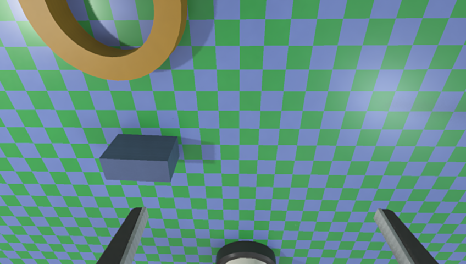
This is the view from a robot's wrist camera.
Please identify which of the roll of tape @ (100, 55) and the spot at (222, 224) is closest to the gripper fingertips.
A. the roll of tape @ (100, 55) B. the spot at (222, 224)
A.

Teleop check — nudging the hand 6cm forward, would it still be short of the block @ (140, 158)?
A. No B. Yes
B.

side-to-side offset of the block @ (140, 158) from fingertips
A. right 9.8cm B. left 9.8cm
B.

